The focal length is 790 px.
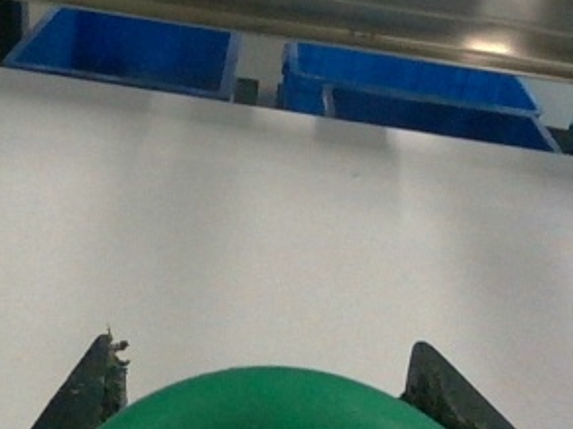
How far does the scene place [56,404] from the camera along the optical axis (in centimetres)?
7.5

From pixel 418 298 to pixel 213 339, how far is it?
0.135 meters

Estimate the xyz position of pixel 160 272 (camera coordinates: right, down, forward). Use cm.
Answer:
(-7.6, 3.5, 46.9)

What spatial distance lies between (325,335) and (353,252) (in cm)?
7.7

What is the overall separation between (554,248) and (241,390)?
52.5cm

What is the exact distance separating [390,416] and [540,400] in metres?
0.412

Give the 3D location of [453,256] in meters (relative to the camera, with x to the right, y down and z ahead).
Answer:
(0.108, 0.027, 0.534)

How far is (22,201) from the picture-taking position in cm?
49.4

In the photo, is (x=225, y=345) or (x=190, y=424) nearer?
(x=190, y=424)

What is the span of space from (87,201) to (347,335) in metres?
0.187

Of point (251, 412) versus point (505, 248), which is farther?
point (505, 248)

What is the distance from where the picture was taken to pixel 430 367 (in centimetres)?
9.2

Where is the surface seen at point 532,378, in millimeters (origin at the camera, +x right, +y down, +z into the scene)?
(136, 92, 466)

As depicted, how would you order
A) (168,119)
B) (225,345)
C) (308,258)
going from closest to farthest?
(225,345) < (308,258) < (168,119)

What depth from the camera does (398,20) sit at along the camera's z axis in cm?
55.4

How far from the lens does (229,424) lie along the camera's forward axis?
0.066 metres

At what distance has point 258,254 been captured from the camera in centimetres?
49.8

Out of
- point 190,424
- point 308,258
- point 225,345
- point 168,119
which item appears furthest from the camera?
point 168,119

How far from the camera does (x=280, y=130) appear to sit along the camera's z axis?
61.3 centimetres

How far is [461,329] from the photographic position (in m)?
0.484

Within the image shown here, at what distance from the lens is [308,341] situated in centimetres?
45.1

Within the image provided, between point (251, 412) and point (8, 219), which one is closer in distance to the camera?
point (251, 412)
